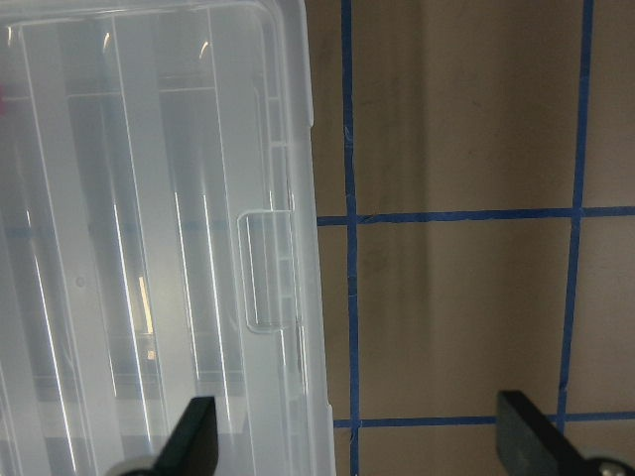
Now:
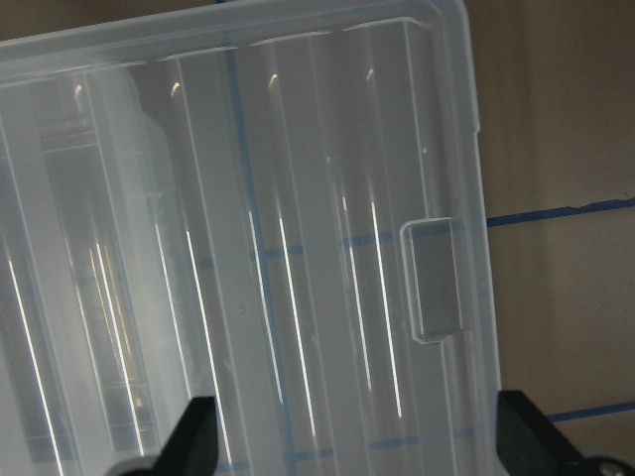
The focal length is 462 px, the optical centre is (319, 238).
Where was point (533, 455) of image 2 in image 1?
on the gripper
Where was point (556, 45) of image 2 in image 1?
out of view
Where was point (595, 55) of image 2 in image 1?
out of view
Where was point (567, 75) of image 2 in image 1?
out of view
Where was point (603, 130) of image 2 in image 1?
out of view
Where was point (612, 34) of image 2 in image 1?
out of view
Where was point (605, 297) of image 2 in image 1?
out of view
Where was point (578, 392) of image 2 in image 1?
out of view
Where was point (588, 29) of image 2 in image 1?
out of view
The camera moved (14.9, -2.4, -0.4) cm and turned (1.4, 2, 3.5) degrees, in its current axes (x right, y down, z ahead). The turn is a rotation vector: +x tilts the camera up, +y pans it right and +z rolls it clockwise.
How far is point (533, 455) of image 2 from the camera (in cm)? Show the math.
Match in image 1: it moves with the camera, so can't triangulate
Depth by eye ≈ 12.0 cm
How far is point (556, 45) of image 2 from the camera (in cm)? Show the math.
Match in image 1: out of view, so can't triangulate
Depth by eye ≈ 46.0 cm
